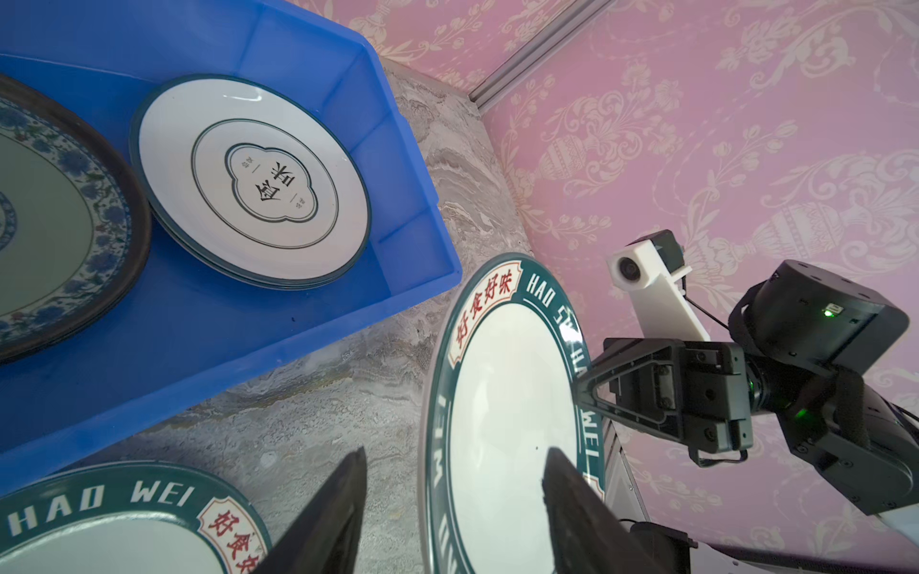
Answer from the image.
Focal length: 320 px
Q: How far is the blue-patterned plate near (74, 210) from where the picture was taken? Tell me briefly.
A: About 184mm from the camera.
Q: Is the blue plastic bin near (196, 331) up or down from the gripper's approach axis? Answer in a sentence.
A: Shift down.
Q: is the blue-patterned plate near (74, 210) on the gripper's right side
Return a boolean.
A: False
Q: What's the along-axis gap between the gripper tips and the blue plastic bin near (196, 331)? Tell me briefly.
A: Around 127mm to go.
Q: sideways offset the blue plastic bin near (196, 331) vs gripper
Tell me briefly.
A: Something like 179mm left.
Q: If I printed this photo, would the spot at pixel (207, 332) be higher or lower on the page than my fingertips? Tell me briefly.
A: The spot at pixel (207, 332) is higher in the photo.
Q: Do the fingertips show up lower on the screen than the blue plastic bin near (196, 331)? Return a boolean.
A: True.
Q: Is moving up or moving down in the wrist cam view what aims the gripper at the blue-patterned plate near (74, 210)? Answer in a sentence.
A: Move up in the image.
